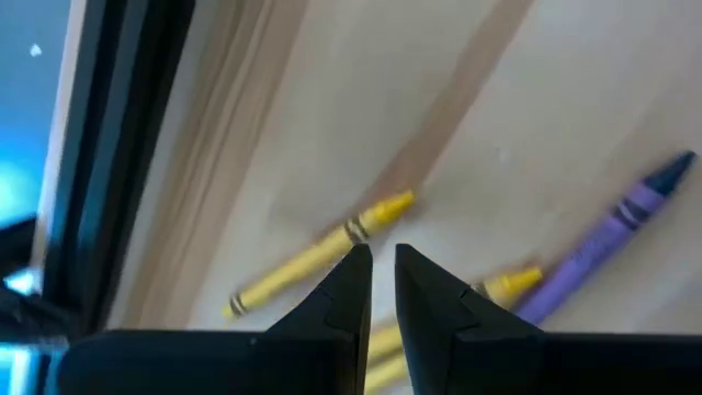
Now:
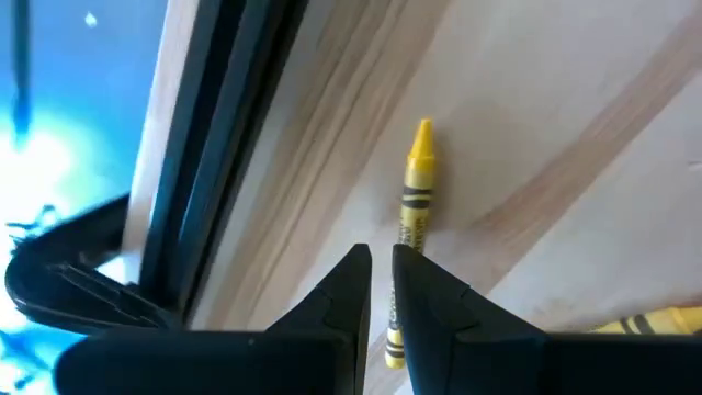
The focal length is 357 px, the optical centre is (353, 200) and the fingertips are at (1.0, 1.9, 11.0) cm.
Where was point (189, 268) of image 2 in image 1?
[93, 272]
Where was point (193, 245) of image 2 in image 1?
[95, 248]
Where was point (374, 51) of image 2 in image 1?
[247, 65]
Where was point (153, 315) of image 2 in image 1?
[57, 323]
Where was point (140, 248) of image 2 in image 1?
[45, 257]
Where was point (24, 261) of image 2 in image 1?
out of view
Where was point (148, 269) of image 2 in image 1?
[51, 278]
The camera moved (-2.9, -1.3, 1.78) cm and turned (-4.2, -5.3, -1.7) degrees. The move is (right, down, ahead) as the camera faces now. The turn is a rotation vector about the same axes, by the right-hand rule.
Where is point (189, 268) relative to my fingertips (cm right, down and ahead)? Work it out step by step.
Match in image 1: (93, 272)
Lens distortion: small
Without the rotation = (93, 272) rotated by (4.2, 5.3, 1.7) degrees = (141, 235)
Shift in x = 141 - 189 = -48 px
Pixels from centre = 141 - 353 = -212 px
Depth = (focal length × move right - pixels from centre × move ahead) / shift = (357 × (-2.9) - (-212) × 1.78) / (-48) = (-1035.3 - (-377.36)) / (-48) = -657.94 / (-48) = 13.7 cm
Right of the camera = (x - centre x) × depth / focal length = (189 - 353) × 13.7 / 357 = -6.3 cm
Down from the camera = (y - centre y) × depth / focal length = (268 - 200) × 13.7 / 357 = 2.6 cm
From the fingertips = (right, down, depth) - fingertips = (-6.3, 2.6, 13.7) - (1.0, 1.9, 11.0) = (-7.3, 0.7, 2.7) cm
Between the fingers? no
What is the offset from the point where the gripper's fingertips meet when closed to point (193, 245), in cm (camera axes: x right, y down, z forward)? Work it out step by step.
Match in image 1: (95, 248)
Lens distortion: small
Without the rotation = (95, 248) rotated by (4.2, 5.3, 1.7) degrees = (143, 213)
Shift in x = 143 - 193 = -50 px
Pixels from centre = 143 - 353 = -210 px
Depth = (focal length × move right - pixels from centre × move ahead) / shift = (357 × (-2.9) - (-210) × 1.78) / (-50) = (-1035.3 - (-373.8)) / (-50) = -661.5 / (-50) = 13.2 cm
Right of the camera = (x - centre x) × depth / focal length = (193 - 353) × 13.2 / 357 = -5.9 cm
Down from the camera = (y - centre y) × depth / focal length = (245 - 200) × 13.2 / 357 = 1.7 cm
From the fingertips = (right, down, depth) - fingertips = (-5.9, 1.7, 13.2) - (1.0, 1.9, 11.0) = (-6.9, -0.2, 2.2) cm
Between the fingers? no
